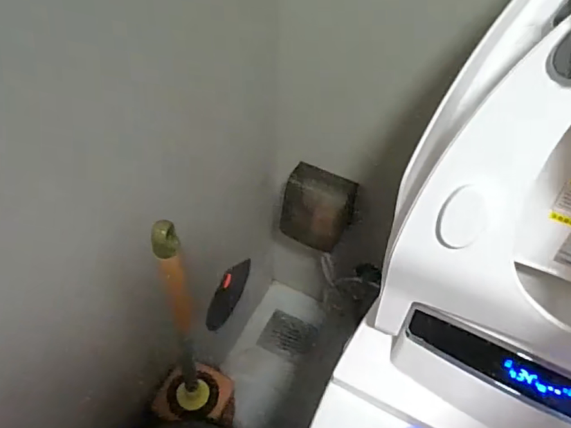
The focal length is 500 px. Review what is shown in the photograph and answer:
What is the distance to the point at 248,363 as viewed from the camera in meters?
1.086

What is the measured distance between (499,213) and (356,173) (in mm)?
334

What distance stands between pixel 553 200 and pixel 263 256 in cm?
69.8

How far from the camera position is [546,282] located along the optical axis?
0.563m

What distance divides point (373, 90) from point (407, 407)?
0.416 meters

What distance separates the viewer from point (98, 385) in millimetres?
675

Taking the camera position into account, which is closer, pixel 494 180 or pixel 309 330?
pixel 494 180

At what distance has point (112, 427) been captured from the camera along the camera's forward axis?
0.713 m

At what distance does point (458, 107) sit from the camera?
51.2cm

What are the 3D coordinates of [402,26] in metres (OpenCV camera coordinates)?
(0.148, -0.237, 0.637)

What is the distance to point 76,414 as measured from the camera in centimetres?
64.6

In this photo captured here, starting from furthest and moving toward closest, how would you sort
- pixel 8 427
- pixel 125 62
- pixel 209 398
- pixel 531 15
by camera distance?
pixel 209 398 > pixel 125 62 > pixel 8 427 > pixel 531 15

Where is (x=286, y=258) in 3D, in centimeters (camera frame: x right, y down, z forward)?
(0.2, 10.3, 116.1)

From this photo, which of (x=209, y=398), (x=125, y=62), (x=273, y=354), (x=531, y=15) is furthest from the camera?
(x=273, y=354)

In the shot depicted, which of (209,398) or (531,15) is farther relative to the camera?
(209,398)

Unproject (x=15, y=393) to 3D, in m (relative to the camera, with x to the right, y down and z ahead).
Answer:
(-0.293, 0.195, 0.547)

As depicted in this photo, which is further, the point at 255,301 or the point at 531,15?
the point at 255,301

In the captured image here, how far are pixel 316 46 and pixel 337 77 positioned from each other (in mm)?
52

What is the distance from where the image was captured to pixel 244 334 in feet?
3.629

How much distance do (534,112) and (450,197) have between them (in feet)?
0.341

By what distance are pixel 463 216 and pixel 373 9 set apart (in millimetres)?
302

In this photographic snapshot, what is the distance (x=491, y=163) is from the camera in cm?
46.5

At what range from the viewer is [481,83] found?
0.498 meters
